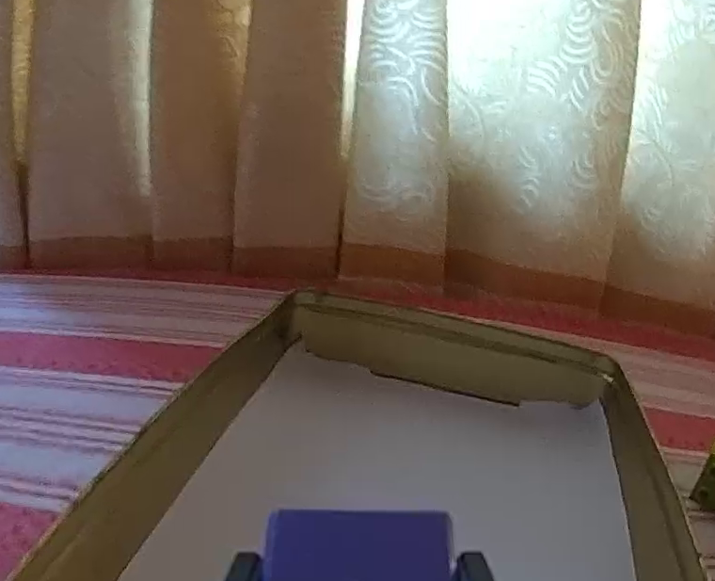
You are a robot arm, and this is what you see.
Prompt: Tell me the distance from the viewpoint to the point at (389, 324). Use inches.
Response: About 13.2 in.

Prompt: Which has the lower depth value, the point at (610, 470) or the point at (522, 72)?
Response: The point at (610, 470).

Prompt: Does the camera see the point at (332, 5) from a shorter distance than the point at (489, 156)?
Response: Yes.

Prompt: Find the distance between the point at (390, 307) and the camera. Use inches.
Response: About 13.1 in.

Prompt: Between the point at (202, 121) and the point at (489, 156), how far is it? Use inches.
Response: About 9.6 in.

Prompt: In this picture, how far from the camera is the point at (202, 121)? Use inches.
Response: About 17.6 in.

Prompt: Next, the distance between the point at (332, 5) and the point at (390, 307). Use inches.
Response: About 9.9 in.

